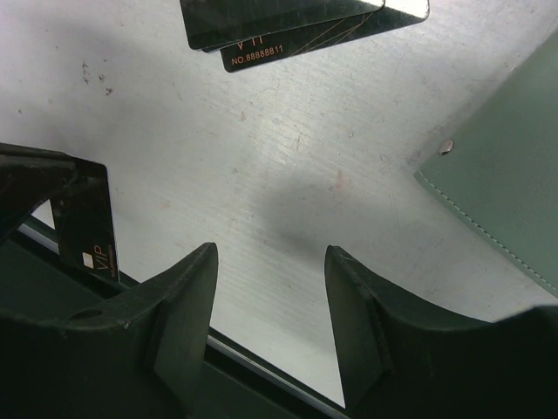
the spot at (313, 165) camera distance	6.2 inches
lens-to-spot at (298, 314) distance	7.5 inches
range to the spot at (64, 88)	7.5 inches
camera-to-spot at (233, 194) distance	7.0 inches
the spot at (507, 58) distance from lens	4.6 inches
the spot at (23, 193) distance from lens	7.1 inches
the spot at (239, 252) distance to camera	7.5 inches
